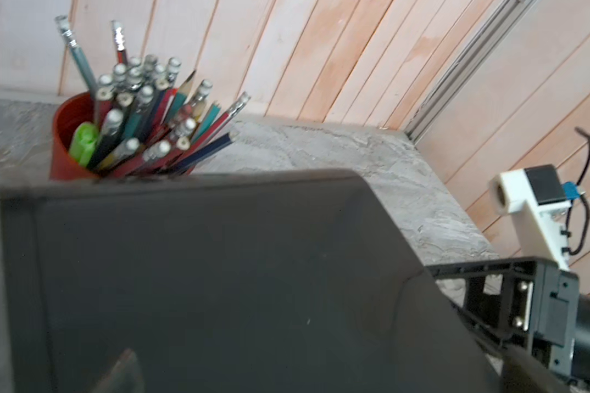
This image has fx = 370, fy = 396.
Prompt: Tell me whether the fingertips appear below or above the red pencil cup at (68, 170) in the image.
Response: below

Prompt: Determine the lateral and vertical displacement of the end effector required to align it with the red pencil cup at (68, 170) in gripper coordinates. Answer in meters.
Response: left: 0.154 and down: 0.022

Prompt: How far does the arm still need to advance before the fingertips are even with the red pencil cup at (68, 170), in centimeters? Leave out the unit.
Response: 13.8

